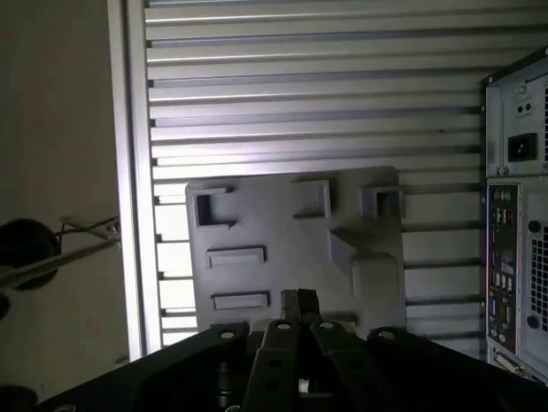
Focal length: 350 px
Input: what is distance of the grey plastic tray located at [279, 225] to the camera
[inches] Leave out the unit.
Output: 14.0
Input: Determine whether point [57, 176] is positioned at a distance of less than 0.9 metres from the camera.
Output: no
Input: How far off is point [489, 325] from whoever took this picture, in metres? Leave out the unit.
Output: 0.353
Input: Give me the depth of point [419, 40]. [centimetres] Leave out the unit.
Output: 35.2
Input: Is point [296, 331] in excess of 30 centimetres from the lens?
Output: no
